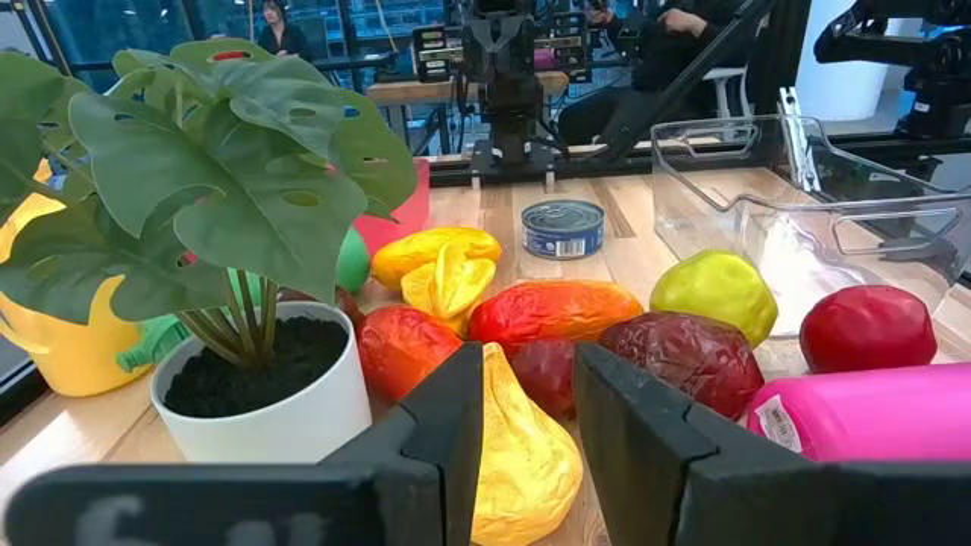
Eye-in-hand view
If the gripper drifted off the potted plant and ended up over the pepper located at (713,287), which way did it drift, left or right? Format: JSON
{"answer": "right"}
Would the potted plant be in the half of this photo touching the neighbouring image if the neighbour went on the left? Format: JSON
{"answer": "yes"}
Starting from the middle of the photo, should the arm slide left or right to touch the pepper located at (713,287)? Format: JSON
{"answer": "right"}
